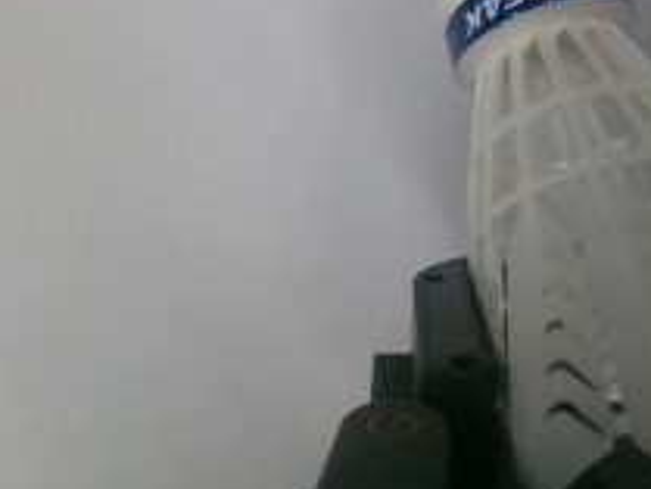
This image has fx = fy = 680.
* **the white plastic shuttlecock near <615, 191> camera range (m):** 0.065
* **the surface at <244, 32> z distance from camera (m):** 0.142
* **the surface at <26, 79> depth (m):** 0.151
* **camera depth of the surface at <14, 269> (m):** 0.156
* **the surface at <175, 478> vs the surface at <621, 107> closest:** surface at <621, 107>
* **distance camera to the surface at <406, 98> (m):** 0.137
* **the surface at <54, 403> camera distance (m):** 0.157
